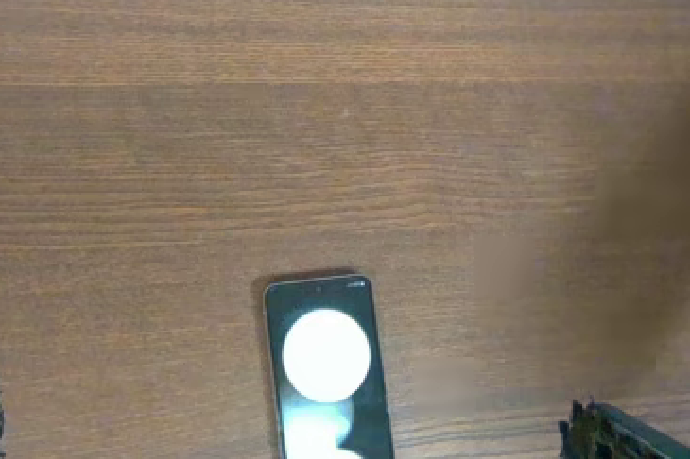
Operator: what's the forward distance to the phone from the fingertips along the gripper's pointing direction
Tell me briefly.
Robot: 22.9 cm.
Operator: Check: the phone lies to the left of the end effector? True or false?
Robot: False
